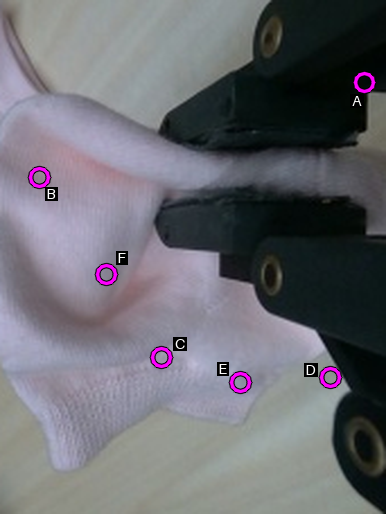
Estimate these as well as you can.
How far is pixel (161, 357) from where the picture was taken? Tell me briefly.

The distance from the camera to pixel (161, 357) is 0.111 m.

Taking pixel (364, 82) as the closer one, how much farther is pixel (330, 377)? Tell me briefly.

The camera's distance to pixel (330, 377) is greater than its distance to pixel (364, 82) by 0.114 m.

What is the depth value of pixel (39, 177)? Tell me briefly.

Relative to the camera, pixel (39, 177) sits at a depth of 0.089 m.

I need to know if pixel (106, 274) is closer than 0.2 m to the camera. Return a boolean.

true

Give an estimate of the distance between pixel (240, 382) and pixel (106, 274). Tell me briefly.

As the crow flies, pixel (240, 382) to pixel (106, 274) is 0.040 m.

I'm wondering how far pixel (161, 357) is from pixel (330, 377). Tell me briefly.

The straight-line distance between pixel (330, 377) and pixel (161, 357) is 0.099 m.

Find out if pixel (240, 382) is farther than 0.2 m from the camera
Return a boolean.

false

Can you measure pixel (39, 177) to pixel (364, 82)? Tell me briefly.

In the real scene, pixel (39, 177) and pixel (364, 82) are separated by 0.058 m, point to point.

